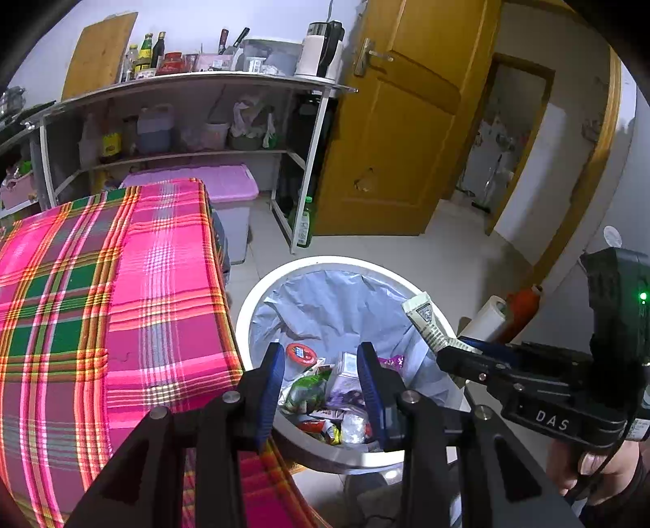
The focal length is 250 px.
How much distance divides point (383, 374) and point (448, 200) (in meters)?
3.017

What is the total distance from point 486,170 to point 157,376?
3701 mm

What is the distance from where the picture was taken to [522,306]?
76.0 centimetres

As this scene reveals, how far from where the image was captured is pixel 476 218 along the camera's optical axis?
2.460m

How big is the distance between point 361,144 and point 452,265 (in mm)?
921

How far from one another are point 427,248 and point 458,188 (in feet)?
5.716

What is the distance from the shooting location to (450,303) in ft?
3.639

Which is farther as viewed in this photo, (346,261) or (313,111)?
(313,111)

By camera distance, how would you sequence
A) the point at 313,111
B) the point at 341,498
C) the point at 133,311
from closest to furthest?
the point at 133,311, the point at 341,498, the point at 313,111

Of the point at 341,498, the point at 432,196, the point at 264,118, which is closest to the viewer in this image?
the point at 341,498

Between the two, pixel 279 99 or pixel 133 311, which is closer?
pixel 133 311

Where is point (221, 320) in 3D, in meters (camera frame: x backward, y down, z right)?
(-0.180, 0.043, -0.081)

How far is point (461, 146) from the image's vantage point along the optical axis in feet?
3.956

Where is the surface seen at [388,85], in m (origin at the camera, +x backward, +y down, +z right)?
(-0.845, -0.770, 0.267)

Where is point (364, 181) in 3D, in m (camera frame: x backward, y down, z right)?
(-1.145, -0.399, 0.188)

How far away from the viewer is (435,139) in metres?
1.116

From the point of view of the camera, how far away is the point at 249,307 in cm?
22.6

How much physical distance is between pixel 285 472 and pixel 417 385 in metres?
0.206

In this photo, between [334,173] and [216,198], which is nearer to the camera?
[216,198]

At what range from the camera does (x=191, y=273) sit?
209 millimetres

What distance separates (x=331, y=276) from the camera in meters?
0.319

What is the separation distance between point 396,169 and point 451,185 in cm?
175.0

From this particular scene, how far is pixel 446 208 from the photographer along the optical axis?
2318mm
